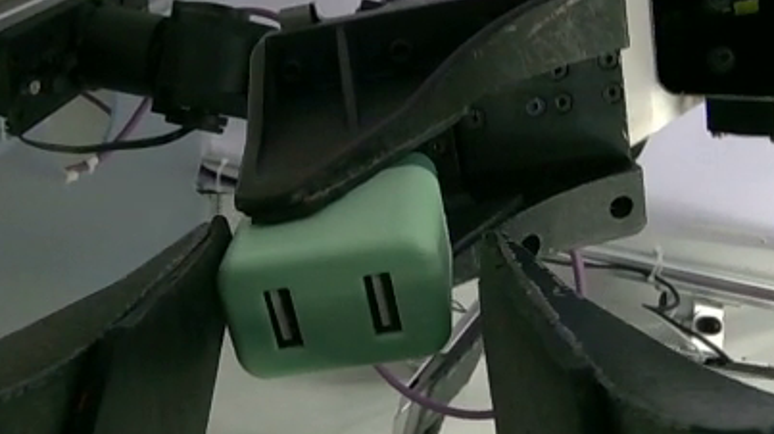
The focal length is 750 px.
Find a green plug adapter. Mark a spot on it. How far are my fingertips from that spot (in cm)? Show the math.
Where the fingertips would meet: at (355, 242), depth ≈ 14.9 cm
Green plug adapter: at (342, 287), depth ≈ 12.9 cm
Ahead = object depth − fingertip depth = 12.9 − 14.9 = -2.0 cm
Right of the fingertips ≈ -0.1 cm
Down from the fingertips ≈ 0.5 cm
Distance = √(ahead² + right² + down²) = √((-2.0)² + (-0.1)² + 0.5²) = 2.1 cm
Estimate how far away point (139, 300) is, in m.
0.100
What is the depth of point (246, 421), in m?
1.098
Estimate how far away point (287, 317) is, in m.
0.132
